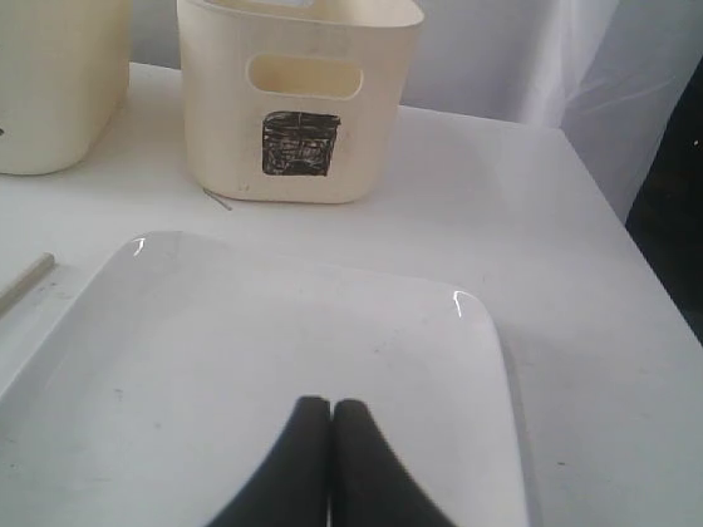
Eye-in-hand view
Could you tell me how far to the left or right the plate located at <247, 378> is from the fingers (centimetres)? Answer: left: 4.3
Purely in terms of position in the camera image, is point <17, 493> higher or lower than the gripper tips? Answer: Lower.
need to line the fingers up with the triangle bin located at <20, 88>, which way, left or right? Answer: left
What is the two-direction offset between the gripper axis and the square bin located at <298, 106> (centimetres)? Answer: left: 2.0; up: 3.2
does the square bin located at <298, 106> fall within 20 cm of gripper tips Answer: No.
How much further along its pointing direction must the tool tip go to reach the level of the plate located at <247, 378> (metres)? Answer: 0.197
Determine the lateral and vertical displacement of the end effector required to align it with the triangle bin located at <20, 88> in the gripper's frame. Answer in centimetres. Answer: left: 20.9; up: 4.3
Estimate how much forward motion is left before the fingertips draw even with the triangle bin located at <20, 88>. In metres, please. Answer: 0.348
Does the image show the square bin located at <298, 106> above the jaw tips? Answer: Yes.
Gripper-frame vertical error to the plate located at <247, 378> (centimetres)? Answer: down: 9.9
